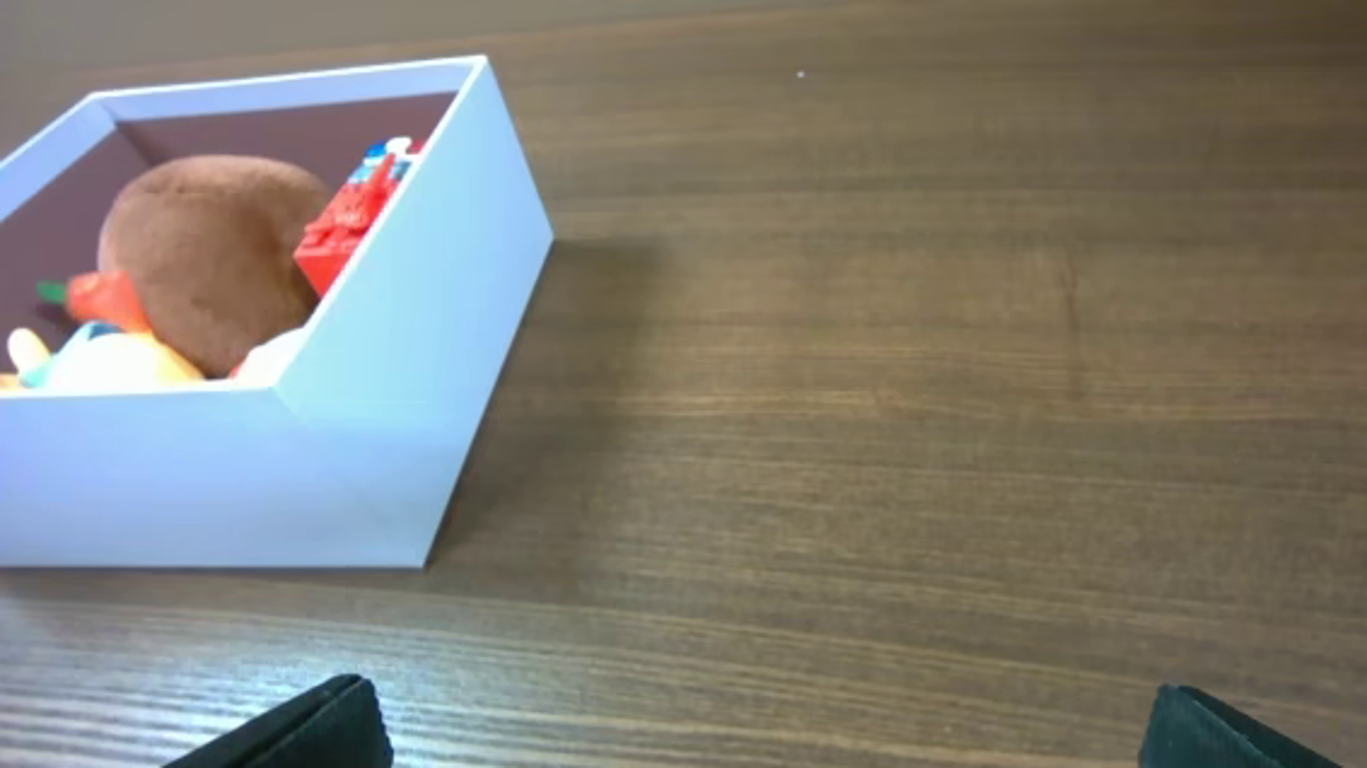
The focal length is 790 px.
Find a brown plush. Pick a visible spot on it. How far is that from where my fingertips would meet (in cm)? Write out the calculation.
Where the fingertips would meet: at (761, 719), depth: about 9.5 cm
Brown plush: at (208, 216), depth: about 28.3 cm
Forward = object depth - fingertip depth = 28.3 - 9.5 = 18.8 cm
Right of the fingertips: about -20.2 cm
Down from the fingertips: about -11.4 cm
Distance = sqrt(forward^2 + right^2 + down^2) = sqrt(18.8^2 + (-20.2)^2 + (-11.4)^2) = 29.9 cm
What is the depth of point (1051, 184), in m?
0.373
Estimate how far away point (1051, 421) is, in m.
0.278
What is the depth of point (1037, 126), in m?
0.408
